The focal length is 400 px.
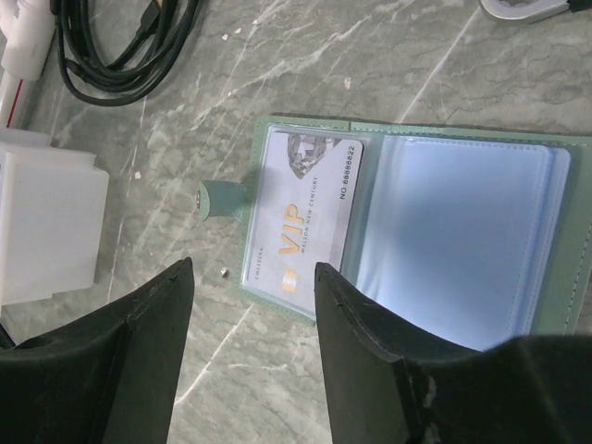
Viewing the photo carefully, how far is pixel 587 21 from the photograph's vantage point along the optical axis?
0.483 ft

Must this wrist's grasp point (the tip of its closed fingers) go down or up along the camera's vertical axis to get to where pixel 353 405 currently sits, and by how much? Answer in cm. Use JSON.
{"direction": "down", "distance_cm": 1.8}

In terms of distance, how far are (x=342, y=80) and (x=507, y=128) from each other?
0.078 metres

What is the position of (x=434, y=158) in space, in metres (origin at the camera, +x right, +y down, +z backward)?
(0.056, -0.026, -0.168)

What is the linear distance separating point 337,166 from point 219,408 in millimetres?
173

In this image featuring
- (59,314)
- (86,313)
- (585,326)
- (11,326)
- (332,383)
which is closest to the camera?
(332,383)

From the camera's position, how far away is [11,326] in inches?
17.62

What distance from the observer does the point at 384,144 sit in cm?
18.3

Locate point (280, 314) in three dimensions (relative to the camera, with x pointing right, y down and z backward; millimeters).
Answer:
(-9, 52, -225)

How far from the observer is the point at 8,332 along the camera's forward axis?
45.3 centimetres

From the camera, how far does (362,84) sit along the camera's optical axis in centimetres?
19.5

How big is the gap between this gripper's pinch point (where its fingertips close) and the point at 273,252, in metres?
0.065

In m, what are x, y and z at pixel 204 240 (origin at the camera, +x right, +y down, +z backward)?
(-0.060, 0.012, -0.258)

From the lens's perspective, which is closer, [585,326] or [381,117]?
[585,326]

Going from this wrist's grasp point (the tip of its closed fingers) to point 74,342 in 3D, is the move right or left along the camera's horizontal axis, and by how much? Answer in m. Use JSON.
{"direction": "left", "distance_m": 0.024}

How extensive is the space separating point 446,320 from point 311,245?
69 millimetres

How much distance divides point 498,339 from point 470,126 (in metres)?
0.085

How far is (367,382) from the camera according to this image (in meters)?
0.068

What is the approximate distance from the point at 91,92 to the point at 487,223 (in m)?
0.322

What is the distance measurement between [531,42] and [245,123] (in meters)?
0.143

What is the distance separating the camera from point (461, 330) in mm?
166

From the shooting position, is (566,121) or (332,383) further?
(566,121)

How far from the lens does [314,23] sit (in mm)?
208

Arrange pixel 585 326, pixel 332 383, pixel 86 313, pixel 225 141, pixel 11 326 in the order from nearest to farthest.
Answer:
pixel 332 383
pixel 585 326
pixel 225 141
pixel 86 313
pixel 11 326

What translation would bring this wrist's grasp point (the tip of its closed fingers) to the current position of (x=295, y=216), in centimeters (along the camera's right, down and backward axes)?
(1.6, -2.1, -5.7)

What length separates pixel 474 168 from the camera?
6.30 inches
